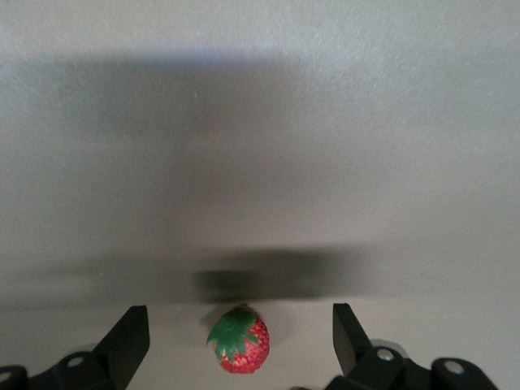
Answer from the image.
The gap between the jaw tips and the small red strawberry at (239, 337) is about 1.3 cm.
